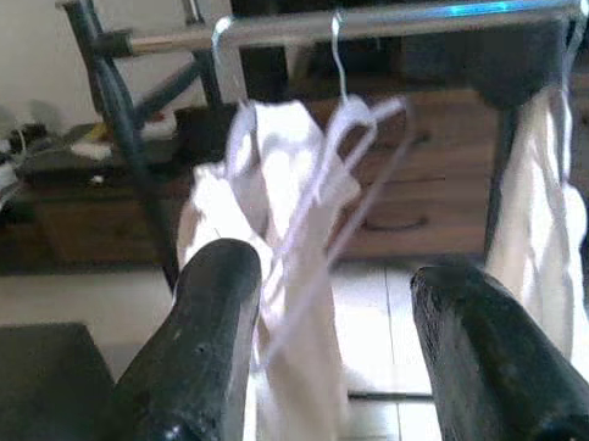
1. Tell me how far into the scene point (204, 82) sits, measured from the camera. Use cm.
Approximately 70.6 cm
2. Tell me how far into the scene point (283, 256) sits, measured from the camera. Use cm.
Approximately 46.0 cm
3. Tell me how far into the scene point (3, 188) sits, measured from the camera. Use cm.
Approximately 126.0 cm
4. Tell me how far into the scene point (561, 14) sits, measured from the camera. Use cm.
Approximately 38.1 cm
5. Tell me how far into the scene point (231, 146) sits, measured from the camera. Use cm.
Approximately 44.9 cm
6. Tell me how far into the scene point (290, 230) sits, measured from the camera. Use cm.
Approximately 46.5 cm
